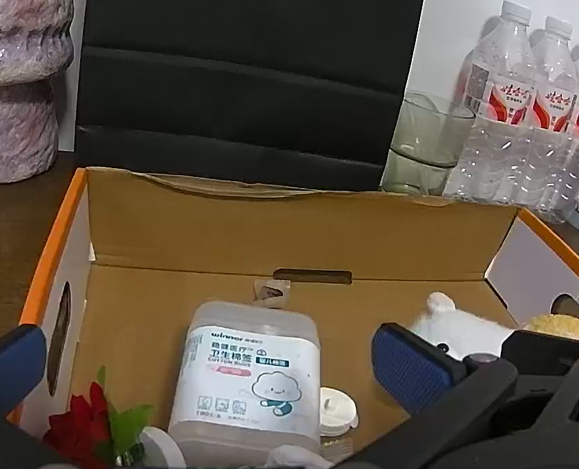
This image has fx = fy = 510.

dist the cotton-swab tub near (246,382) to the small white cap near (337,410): 64 mm.
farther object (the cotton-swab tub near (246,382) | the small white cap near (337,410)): The small white cap.
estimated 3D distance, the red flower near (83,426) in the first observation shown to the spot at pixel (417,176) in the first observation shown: 411 mm.
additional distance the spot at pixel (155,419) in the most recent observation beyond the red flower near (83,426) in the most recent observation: 75 mm.
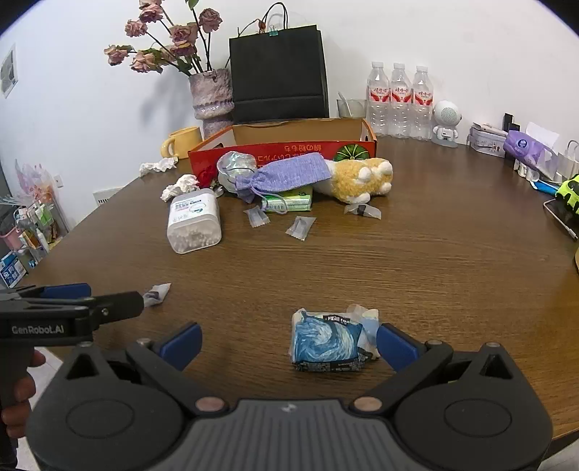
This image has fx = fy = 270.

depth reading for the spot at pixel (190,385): 62 mm.
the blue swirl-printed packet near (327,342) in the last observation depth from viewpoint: 163 mm.
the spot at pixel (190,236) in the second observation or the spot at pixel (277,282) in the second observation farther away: The spot at pixel (190,236) in the second observation.
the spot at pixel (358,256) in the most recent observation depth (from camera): 274 mm.
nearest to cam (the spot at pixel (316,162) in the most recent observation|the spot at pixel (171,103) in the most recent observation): The spot at pixel (316,162) in the most recent observation.
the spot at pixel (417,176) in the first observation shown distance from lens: 498 mm.
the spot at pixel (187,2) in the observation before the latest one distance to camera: 346 mm.
